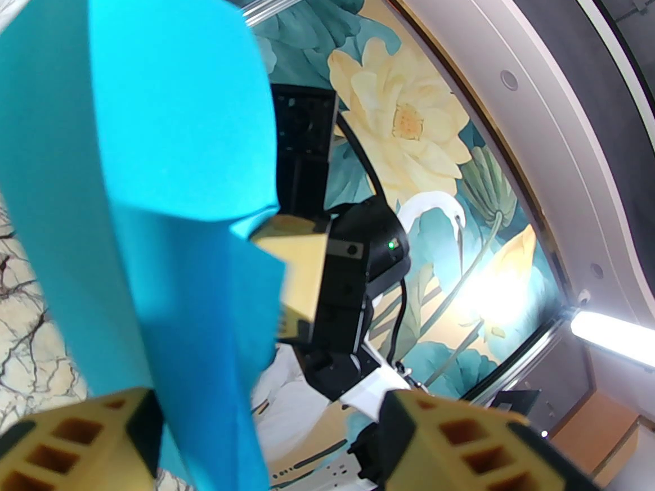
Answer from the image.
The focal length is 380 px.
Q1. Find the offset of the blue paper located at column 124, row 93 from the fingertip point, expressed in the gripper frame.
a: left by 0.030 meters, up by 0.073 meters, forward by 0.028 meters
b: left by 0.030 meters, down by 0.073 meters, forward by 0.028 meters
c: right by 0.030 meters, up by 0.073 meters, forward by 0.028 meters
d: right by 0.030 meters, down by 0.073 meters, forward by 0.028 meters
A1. a: left by 0.030 meters, up by 0.073 meters, forward by 0.028 meters

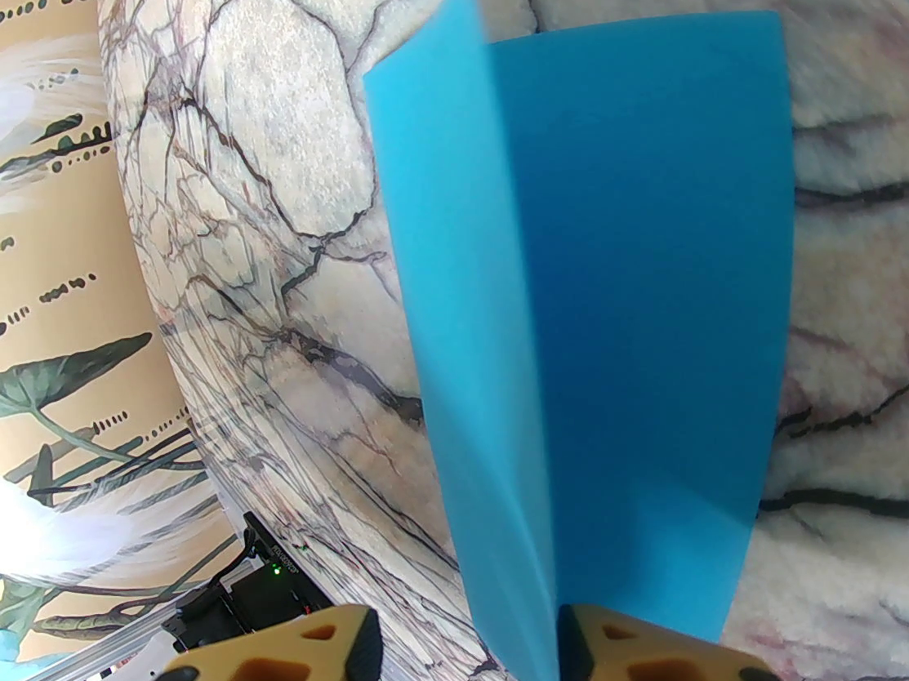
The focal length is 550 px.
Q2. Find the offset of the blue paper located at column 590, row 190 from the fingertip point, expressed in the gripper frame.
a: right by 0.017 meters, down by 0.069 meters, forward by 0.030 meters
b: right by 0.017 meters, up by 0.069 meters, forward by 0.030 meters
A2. b: right by 0.017 meters, up by 0.069 meters, forward by 0.030 meters

